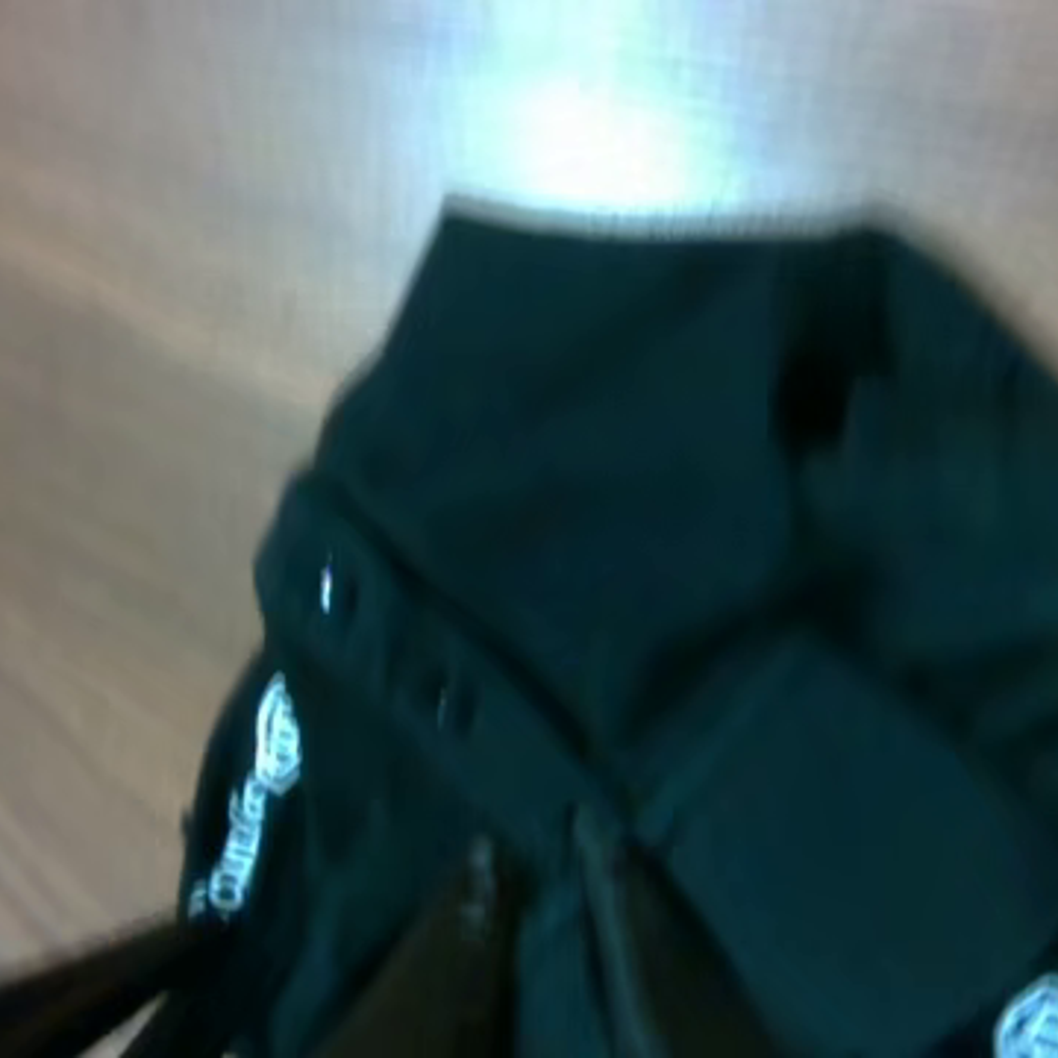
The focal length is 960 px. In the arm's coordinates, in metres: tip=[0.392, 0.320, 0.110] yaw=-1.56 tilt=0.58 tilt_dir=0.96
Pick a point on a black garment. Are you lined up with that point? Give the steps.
Black garment: at (759, 621)
Going straight down, the gripper lands at: (802, 673)
Gap right in the picture ≈ -0.009 m
Gap up in the picture ≈ 0.008 m
Picture right, in the arm's axes = (cos(yaw), sin(yaw)) = (cos(-1.56), sin(-1.56)) = (0.011, -1.000)
Picture up, in the arm's axes = (-sin(yaw), cos(yaw)) = (1.000, 0.011)
Move = gap right · picture right + gap up · picture up = -0.009 · (0.011, -1.000) + 0.008 · (1.000, 0.011) = (0.008, 0.009) m
Target = tip + move = (0.392, 0.320) + (0.008, 0.009) = (0.400, 0.329) m
Length of the move = √(0.008² + 0.009²) = 0.012 m
Lined up (within 0.02 m)? 0.012 < 0.02, so yes
